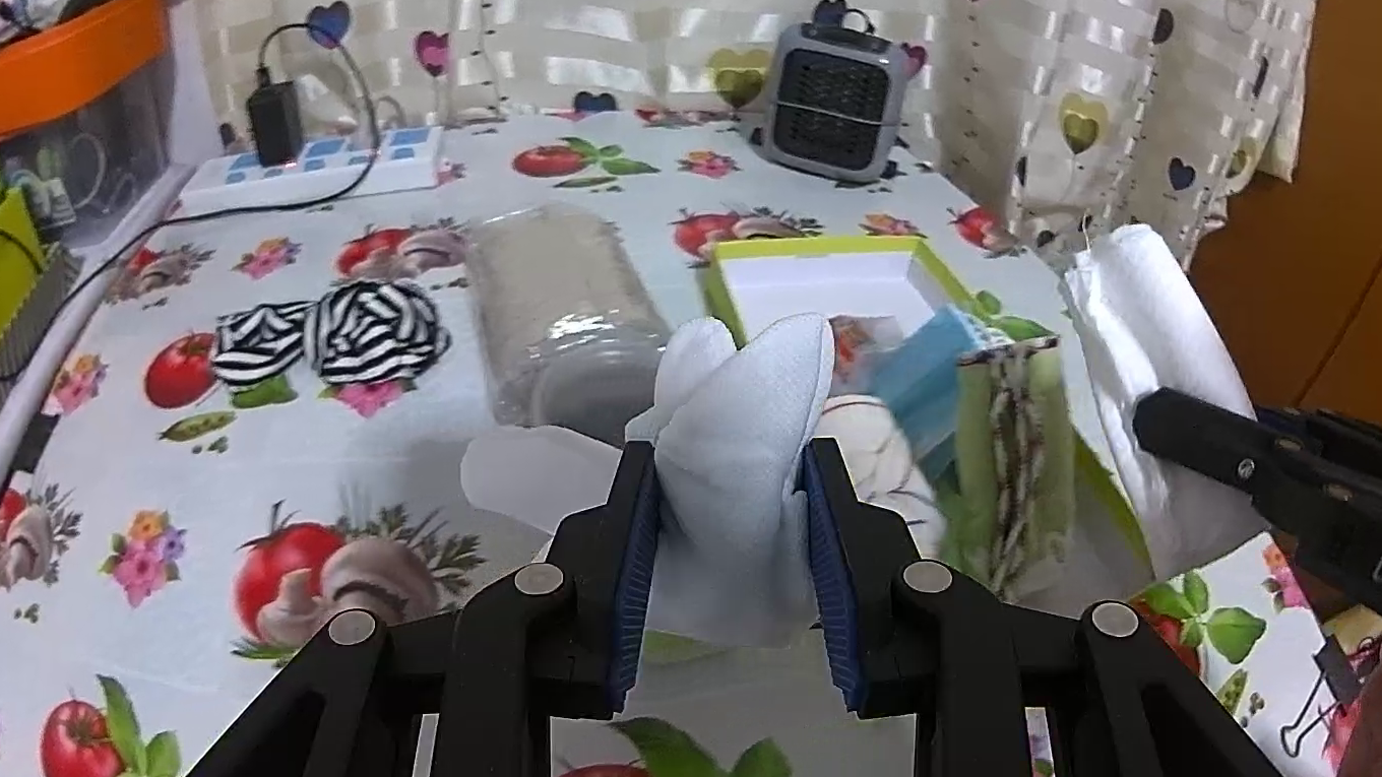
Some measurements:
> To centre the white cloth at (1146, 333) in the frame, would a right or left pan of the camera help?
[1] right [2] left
1
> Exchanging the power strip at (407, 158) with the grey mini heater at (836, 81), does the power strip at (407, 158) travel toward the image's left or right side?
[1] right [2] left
1
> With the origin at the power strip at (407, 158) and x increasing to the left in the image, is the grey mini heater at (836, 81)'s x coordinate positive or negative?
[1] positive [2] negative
2
